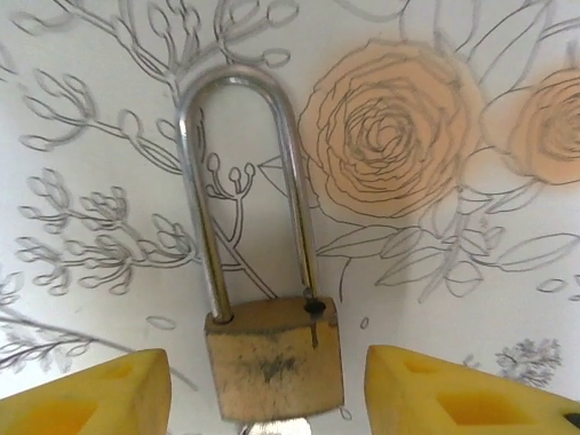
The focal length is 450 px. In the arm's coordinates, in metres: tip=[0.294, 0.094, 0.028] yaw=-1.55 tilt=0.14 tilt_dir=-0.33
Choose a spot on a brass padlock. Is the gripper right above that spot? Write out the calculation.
Brass padlock: at (273, 348)
Spot straight below the gripper: (267, 355)
Gap right in the image ~ 0.001 m
Gap up in the image ~ 0.001 m
Image right, in the arm's axes = (cos(yaw), sin(yaw)) = (cos(-1.55), sin(-1.55)) = (0.021, -1.000)
Image up, in the arm's axes = (-sin(yaw), cos(yaw)) = (1.000, 0.021)
Move = gap right * image right + gap up * image up = 0.001 * (0.021, -1.000) + 0.001 * (1.000, 0.021) = (0.001, -0.001) m
Goal = tip + move = (0.294, 0.094) + (0.001, -0.001) = (0.295, 0.093) m
Distance to move = sqrt(0.001**2 + (-0.001)**2) = 0.001 m
Lined up (within 0.02 m)? 0.001 < 0.02, so yes
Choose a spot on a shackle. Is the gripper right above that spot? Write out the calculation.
Shackle: at (243, 76)
Spot straight below the gripper: (267, 355)
Gap right in the image ~ -0.004 m
Gap up in the image ~ 0.058 m
Image right, in the arm's axes = (cos(yaw), sin(yaw)) = (cos(-1.55), sin(-1.55)) = (0.021, -1.000)
Image up, in the arm's axes = (-sin(yaw), cos(yaw)) = (1.000, 0.021)
Move = gap right * image right + gap up * image up = -0.004 * (0.021, -1.000) + 0.058 * (1.000, 0.021) = (0.058, 0.005) m
Goal = tip + move = (0.294, 0.094) + (0.058, 0.005) = (0.352, 0.099) m
Distance to move = sqrt(0.058**2 + 0.005**2) = 0.058 m
Lined up (within 0.02 m)? 0.058 >= 0.02, so no
